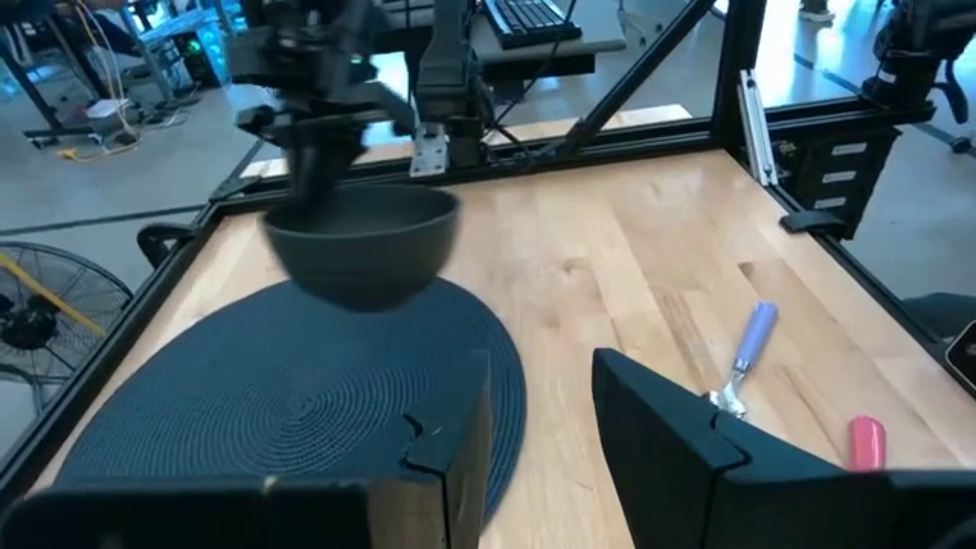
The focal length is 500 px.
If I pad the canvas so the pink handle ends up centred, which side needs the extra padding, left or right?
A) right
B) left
A) right
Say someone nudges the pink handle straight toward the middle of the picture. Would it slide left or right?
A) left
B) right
A) left
